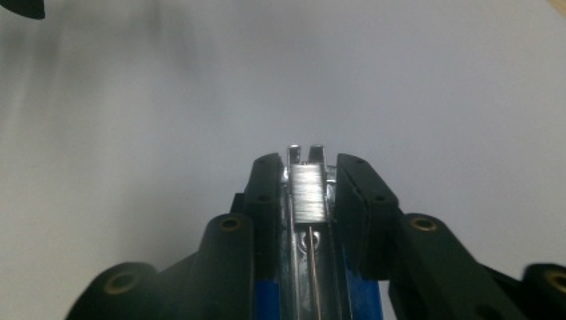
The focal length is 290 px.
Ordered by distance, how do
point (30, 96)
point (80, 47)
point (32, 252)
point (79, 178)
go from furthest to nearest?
point (80, 47) > point (30, 96) > point (79, 178) > point (32, 252)

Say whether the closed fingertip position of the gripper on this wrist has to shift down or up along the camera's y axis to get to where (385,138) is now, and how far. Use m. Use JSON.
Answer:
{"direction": "up", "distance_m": 0.019}

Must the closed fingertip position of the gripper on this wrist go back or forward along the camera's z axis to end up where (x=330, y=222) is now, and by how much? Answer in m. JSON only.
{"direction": "back", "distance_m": 0.023}

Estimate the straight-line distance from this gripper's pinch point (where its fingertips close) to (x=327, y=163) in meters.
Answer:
0.051

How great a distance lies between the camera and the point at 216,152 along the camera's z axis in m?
0.165

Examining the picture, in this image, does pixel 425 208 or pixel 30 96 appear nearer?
pixel 425 208

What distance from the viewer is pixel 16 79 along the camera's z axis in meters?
0.196

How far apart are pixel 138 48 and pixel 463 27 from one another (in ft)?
0.801

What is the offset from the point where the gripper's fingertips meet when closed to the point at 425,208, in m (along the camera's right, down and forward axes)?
(0.063, 0.018, 0.034)

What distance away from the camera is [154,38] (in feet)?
0.713

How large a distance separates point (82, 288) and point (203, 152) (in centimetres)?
8.5

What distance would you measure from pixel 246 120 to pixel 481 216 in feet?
0.445

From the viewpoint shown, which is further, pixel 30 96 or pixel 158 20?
pixel 158 20

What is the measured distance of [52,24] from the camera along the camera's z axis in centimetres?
22.6

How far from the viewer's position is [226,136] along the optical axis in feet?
0.560

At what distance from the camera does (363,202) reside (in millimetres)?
73

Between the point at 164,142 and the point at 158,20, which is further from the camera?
the point at 158,20

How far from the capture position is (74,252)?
137mm

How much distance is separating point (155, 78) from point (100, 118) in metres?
0.043

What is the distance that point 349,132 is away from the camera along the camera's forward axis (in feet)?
0.560

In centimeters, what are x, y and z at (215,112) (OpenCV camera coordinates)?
(-4.1, -2.9, 18.0)

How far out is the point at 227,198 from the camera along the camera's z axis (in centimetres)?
15.1

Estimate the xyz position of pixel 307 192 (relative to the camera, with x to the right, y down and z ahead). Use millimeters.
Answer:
(8, 11, 94)

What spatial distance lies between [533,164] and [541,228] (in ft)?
0.123

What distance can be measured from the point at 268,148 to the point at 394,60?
0.366 ft

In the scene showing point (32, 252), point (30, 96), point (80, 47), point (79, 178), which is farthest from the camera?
point (80, 47)

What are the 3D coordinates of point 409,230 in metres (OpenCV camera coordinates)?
(0.028, 0.016, 0.065)
